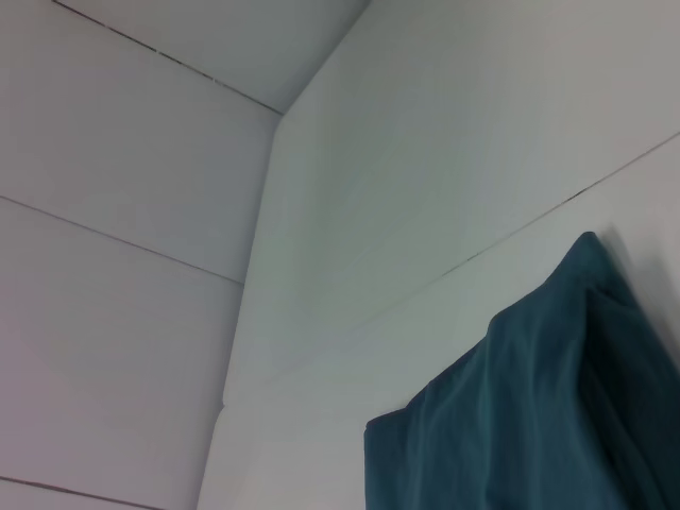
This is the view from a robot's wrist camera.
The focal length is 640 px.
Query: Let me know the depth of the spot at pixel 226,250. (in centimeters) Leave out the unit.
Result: 113
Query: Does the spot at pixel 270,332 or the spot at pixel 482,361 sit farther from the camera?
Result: spot at pixel 270,332
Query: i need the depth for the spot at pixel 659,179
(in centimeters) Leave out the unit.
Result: 40
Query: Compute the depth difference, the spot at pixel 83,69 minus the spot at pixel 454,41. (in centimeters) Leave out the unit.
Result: 38
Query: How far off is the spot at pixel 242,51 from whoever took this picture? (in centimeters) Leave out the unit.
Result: 118
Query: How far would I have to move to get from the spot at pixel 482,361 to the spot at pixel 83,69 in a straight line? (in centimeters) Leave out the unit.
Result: 96
